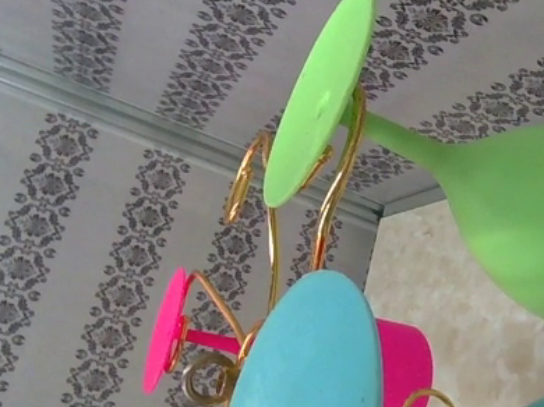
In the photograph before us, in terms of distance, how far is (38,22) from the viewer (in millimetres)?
667

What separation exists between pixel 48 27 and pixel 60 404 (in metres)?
0.475

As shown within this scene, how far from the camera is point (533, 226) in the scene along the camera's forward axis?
177mm

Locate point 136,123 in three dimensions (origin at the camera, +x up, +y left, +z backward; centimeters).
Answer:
(11.3, 19.2, -82.5)

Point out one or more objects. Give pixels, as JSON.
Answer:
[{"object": "blue wine glass", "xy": [308, 357]}]

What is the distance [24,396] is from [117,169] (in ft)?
1.083

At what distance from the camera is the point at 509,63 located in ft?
1.574

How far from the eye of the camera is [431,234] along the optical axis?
2.360 ft

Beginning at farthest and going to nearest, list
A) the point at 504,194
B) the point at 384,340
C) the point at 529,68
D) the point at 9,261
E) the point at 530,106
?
1. the point at 9,261
2. the point at 530,106
3. the point at 529,68
4. the point at 384,340
5. the point at 504,194

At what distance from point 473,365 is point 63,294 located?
54.4 centimetres

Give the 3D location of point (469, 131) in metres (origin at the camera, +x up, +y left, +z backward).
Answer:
(0.082, -0.225, -0.612)

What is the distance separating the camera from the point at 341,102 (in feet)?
0.490

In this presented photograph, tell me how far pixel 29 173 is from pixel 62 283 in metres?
0.155

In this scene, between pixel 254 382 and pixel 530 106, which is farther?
pixel 530 106

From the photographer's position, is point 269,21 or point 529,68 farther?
point 269,21

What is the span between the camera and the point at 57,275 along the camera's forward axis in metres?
0.774

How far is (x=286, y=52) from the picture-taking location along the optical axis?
22.78 inches

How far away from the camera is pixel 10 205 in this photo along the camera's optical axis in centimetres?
77.0
